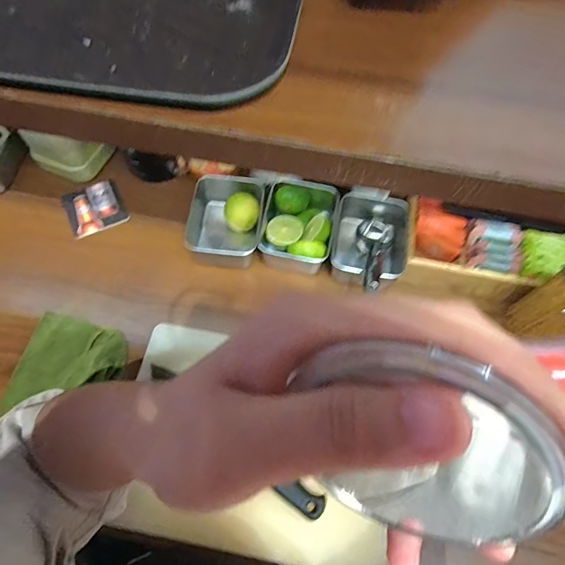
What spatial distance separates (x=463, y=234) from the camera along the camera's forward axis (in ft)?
1.930

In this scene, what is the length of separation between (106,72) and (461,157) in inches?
10.94

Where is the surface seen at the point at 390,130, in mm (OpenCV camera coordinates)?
(81, -114, 309)

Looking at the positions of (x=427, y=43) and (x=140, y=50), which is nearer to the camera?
(x=140, y=50)

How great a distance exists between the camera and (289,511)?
47.5 cm

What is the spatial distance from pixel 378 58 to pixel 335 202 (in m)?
0.291

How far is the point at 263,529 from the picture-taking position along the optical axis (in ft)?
1.542

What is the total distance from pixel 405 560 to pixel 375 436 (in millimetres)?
61

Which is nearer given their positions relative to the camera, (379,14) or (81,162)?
(379,14)

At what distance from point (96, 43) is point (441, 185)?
0.970ft

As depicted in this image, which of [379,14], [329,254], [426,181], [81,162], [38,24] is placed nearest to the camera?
[426,181]

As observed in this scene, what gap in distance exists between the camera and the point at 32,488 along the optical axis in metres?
0.239

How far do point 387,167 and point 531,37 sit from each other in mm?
242

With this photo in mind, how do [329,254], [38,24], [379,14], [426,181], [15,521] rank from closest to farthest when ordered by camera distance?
[15,521] < [426,181] < [38,24] < [379,14] < [329,254]

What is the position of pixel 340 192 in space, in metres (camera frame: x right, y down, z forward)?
(0.089, -0.138, 0.629)

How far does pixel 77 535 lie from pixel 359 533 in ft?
1.069

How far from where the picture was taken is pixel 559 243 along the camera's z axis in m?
0.580

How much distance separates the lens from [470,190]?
0.308 m

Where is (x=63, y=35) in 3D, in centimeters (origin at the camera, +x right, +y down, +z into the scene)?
(-17.8, -20.0, 33.3)

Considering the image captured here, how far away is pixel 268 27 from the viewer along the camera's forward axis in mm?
345

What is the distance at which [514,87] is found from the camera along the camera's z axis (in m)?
0.378

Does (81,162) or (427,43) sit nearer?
(427,43)

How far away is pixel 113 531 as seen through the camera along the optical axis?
42.6 cm
